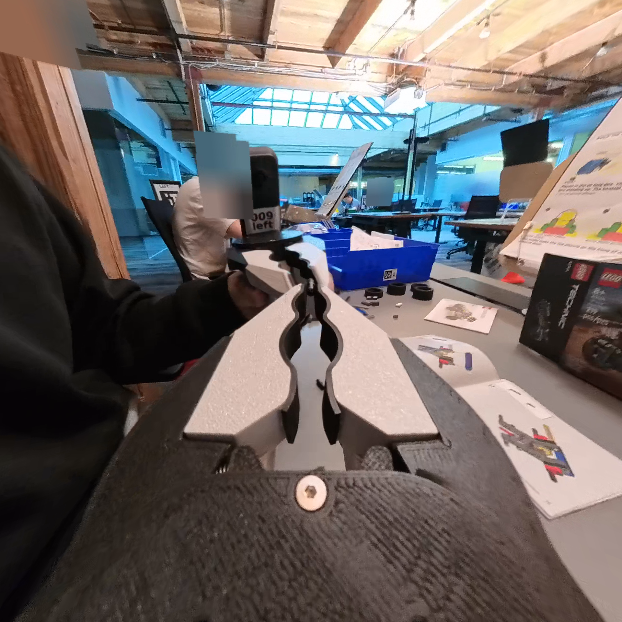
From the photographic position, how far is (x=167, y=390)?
74mm

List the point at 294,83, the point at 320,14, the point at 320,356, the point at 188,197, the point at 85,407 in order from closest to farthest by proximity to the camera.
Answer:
the point at 85,407 < the point at 320,356 < the point at 188,197 < the point at 320,14 < the point at 294,83

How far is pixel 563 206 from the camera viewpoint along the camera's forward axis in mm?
453

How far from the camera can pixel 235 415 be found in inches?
2.67

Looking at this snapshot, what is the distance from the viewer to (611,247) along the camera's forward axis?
375 mm

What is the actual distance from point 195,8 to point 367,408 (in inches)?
214.84

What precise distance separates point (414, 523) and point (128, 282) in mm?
434

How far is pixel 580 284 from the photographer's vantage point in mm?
315

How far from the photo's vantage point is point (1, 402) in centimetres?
18.1

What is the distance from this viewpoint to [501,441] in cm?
24.0

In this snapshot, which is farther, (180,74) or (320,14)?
(180,74)

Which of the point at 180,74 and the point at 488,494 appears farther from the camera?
the point at 180,74

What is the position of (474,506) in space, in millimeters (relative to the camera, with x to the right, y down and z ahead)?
(32, 38, 51)

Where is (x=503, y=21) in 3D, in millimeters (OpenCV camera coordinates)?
(2789, -4191, 3779)

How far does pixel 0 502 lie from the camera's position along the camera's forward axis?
0.526ft

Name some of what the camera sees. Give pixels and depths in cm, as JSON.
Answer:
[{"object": "table", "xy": [504, 356], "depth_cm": 37.4}, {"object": "open instruction booklet", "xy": [538, 447], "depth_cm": 23.4}, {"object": "small leaflet", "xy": [461, 314], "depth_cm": 51.0}]

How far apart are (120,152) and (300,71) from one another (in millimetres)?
3314

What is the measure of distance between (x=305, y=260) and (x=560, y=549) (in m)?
0.254
